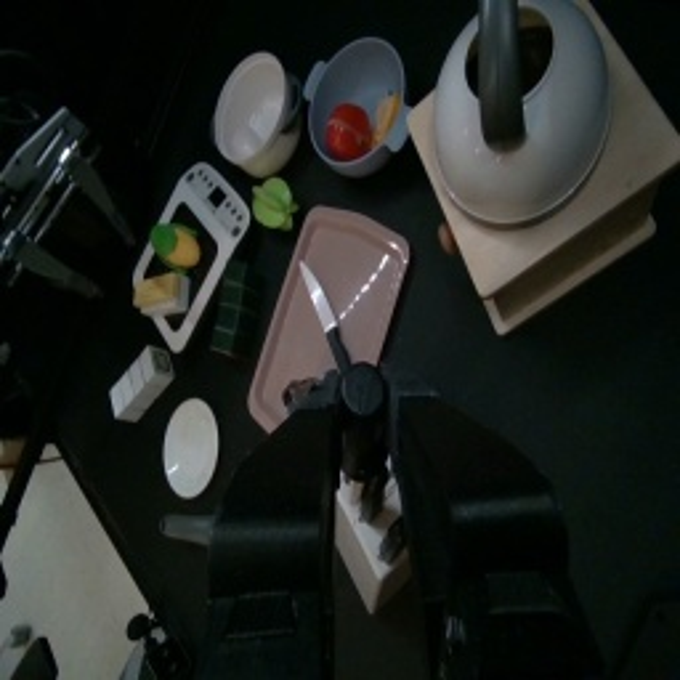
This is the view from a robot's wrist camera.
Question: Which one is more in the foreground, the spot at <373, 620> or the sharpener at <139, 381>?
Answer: The spot at <373, 620>.

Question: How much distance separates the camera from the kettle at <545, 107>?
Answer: 10.0 inches.

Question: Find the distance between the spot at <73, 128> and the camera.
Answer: 17.6 inches.

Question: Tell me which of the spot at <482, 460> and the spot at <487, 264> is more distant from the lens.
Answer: The spot at <487, 264>.

